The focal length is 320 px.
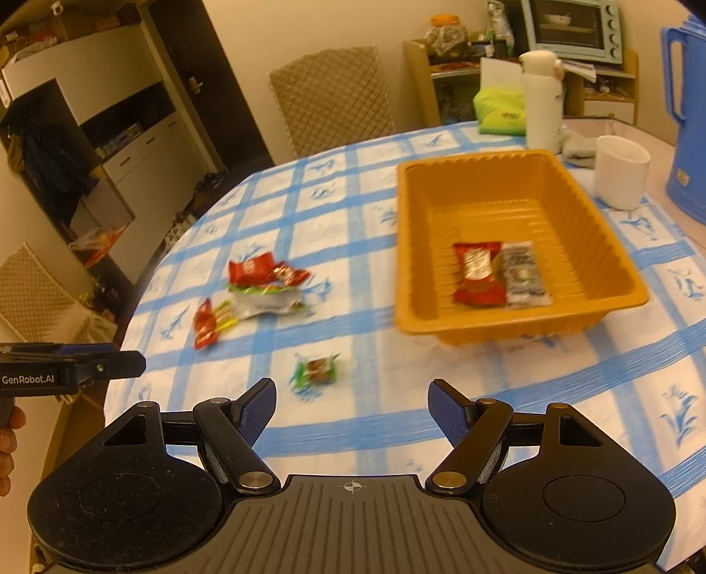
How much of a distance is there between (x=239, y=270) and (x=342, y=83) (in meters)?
1.018

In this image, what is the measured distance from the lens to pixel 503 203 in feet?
1.314

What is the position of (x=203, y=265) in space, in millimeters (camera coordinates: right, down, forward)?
(-249, -67, 512)

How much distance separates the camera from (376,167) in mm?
565

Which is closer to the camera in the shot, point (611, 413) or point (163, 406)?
point (611, 413)

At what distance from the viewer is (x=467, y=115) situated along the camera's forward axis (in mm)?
1205

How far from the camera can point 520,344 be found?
0.883 ft

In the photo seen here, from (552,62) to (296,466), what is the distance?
0.634m

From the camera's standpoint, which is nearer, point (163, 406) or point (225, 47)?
point (163, 406)

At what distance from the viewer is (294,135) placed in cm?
117.8

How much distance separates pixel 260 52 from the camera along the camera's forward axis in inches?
42.36

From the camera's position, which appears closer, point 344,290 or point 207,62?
point 344,290

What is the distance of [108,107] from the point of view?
162.6cm

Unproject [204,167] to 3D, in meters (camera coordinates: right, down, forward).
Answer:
(-1.488, -1.396, 2.892)

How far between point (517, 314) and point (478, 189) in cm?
24.8

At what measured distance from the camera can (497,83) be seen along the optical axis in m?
0.495

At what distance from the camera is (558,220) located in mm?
333

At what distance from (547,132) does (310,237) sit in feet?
1.446

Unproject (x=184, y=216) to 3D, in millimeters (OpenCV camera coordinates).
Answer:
(-1409, -749, 2446)

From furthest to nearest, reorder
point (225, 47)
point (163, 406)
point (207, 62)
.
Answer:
point (207, 62)
point (225, 47)
point (163, 406)

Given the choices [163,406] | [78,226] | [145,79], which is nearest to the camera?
[163,406]

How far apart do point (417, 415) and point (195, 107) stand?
3.478m

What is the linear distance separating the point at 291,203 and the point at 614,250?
494 mm
